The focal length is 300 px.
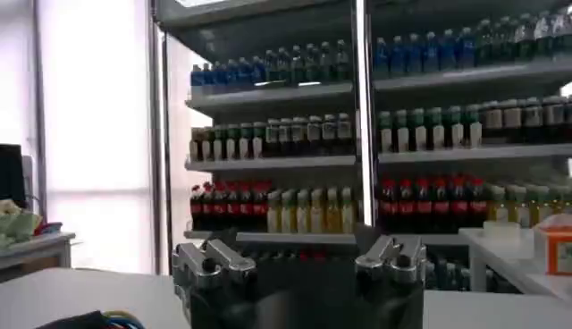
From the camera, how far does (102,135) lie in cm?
251.4

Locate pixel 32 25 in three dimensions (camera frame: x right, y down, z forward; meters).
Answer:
(-2.336, -1.315, 2.672)

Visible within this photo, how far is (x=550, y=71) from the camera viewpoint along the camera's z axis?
1.205 metres

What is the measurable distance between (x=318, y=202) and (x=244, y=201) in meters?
0.379

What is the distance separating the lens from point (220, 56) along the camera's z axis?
6.048ft

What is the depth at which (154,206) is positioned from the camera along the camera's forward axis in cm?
233.5

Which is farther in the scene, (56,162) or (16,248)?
(56,162)

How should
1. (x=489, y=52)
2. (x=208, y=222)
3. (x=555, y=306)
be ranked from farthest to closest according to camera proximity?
(x=208, y=222) → (x=489, y=52) → (x=555, y=306)

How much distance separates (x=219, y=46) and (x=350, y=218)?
1225 millimetres

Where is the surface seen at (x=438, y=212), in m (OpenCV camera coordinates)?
(0.641, 0.181, 1.267)

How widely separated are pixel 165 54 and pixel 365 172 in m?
1.171

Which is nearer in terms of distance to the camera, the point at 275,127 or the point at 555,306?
the point at 555,306

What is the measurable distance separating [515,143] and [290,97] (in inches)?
39.73

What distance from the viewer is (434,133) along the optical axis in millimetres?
1300

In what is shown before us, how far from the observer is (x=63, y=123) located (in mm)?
2627

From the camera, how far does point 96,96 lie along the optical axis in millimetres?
2528

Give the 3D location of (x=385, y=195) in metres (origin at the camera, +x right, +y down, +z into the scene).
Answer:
(0.434, 0.113, 1.332)

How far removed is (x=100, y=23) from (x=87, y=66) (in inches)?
15.05

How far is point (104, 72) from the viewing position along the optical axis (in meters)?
2.501

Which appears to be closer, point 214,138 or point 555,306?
point 555,306

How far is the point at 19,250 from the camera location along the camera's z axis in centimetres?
111.3

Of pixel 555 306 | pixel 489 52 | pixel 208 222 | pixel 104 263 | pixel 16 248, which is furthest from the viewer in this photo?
pixel 104 263

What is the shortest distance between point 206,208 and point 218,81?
689 mm
